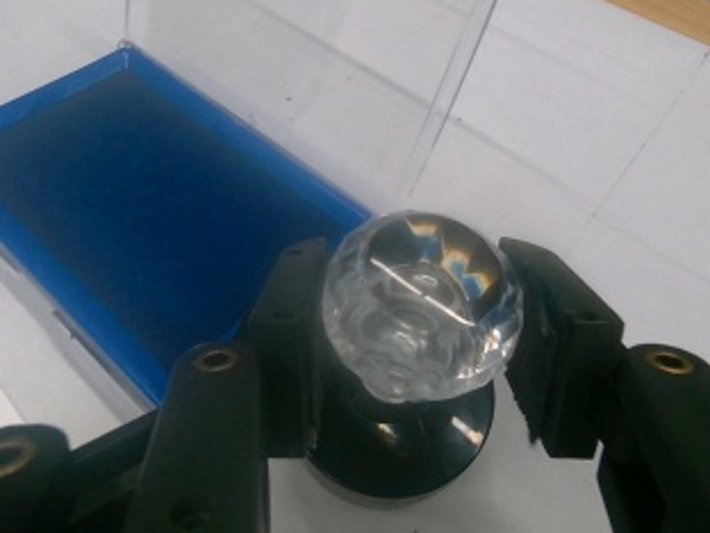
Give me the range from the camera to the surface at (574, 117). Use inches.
Somewhere near 8.5 in.

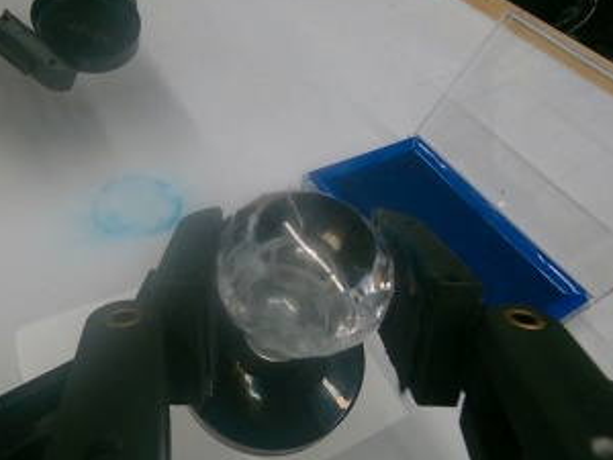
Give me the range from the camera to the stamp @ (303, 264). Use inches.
Somewhere near 3.2 in.

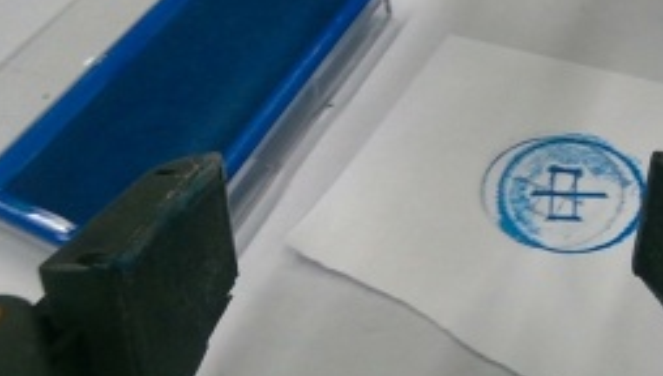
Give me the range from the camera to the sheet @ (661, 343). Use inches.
Somewhere near 4.8 in.

